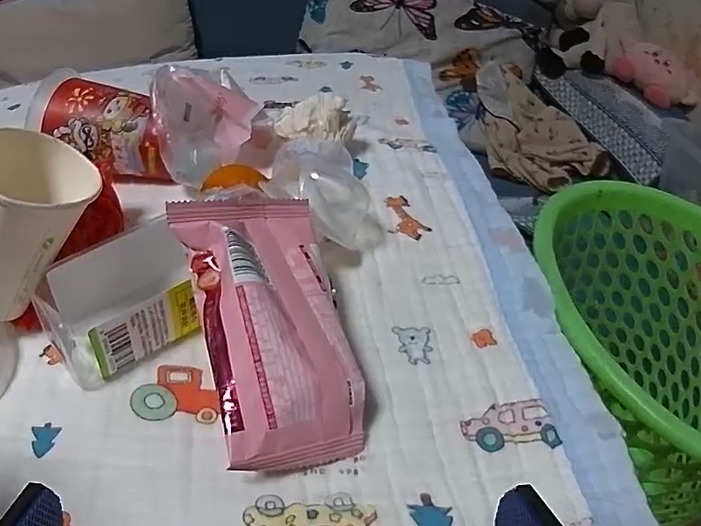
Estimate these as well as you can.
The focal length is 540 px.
(1) Determine whether the pink wrapper is wider than 10 centimetres. Answer yes or no.
Solution: No.
(2) Okay, the pink wrapper versus the green basket: which one's closer to the camera?
Solution: The pink wrapper.
